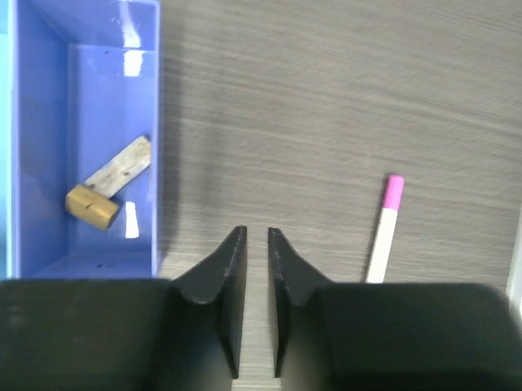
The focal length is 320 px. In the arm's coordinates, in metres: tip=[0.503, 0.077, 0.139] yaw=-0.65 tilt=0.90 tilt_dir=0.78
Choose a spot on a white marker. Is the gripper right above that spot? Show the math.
White marker: pixel (381, 248)
Going straight down, the gripper lands at: (233, 218)
Offset right in the image ≈ 0.132 m
Offset up in the image ≈ -0.028 m
Image right, in the arm's axes = (cos(yaw), sin(yaw)) = (cos(-0.65), sin(-0.65)) = (0.796, -0.605)
Image up, in the arm's axes = (-sin(yaw), cos(yaw)) = (0.605, 0.796)
Move = offset right × image right + offset up × image up = 0.132 × (0.796, -0.605) + (-0.028) × (0.605, 0.796) = (0.088, -0.102) m
Target = tip + move = (0.503, 0.077) + (0.088, -0.102) = (0.591, -0.025) m
Distance to move = √(0.088² + (-0.102)²) = 0.135 m
Lined up (within 0.02 m)? 0.135 ≥ 0.02, so no
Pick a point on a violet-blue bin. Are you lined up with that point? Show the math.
Violet-blue bin: pixel (86, 75)
Going straight down, the gripper lands at: (233, 218)
Offset right in the image ≈ -0.114 m
Offset up in the image ≈ 0.108 m
Image right, in the arm's axes = (cos(yaw), sin(yaw)) = (cos(-0.65), sin(-0.65)) = (0.796, -0.605)
Image up, in the arm's axes = (-sin(yaw), cos(yaw)) = (0.605, 0.796)
Move = offset right × image right + offset up × image up = -0.114 × (0.796, -0.605) + 0.108 × (0.605, 0.796) = (-0.025, 0.155) m
Target = tip + move = (0.503, 0.077) + (-0.025, 0.155) = (0.478, 0.232) m
Distance to move = √((-0.025)² + 0.155²) = 0.157 m
Lined up (within 0.02 m)? 0.157 ≥ 0.02, so no
